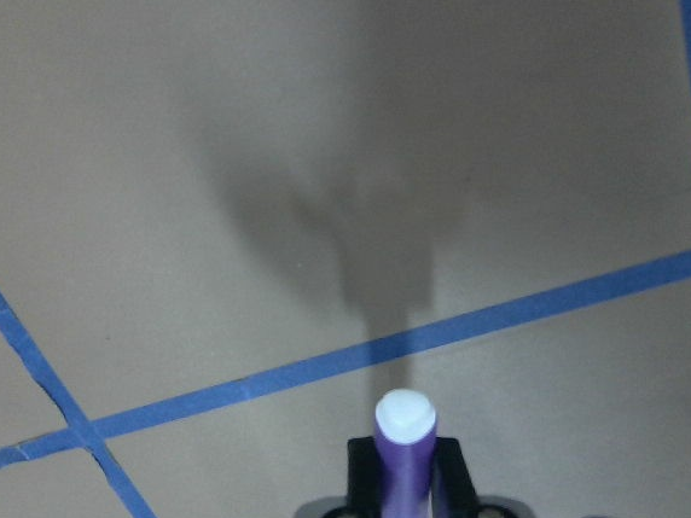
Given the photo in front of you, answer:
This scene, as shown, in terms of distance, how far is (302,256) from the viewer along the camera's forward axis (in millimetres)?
186

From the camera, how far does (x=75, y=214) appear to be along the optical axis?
0.613 feet

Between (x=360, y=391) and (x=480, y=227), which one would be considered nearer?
(x=480, y=227)

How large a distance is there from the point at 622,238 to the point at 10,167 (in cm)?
19.6

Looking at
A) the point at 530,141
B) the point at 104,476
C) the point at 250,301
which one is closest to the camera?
the point at 530,141

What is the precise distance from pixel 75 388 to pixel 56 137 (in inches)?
3.79

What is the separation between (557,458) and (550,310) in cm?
6.5

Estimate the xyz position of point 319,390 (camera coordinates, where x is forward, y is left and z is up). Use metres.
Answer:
(0.207, 0.010, -0.049)

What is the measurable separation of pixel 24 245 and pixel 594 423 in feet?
0.692

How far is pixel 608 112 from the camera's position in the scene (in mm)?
160

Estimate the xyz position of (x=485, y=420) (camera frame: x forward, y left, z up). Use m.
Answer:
(0.206, -0.052, -0.060)

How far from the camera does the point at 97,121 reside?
0.570 ft

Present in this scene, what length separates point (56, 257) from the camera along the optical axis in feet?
0.636

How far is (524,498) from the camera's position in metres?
0.219

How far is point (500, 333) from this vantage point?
0.191 metres

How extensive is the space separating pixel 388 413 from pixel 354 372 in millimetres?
71

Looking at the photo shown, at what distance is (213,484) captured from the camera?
0.754 feet

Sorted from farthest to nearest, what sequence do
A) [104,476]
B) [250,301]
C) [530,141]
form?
1. [104,476]
2. [250,301]
3. [530,141]

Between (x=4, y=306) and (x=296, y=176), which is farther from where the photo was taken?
(x=4, y=306)

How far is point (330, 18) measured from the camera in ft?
0.513

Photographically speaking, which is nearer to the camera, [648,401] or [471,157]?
[471,157]

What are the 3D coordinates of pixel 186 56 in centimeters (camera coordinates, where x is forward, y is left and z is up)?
(16.4, 4.6, 5.8)

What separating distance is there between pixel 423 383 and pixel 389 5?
0.125 meters
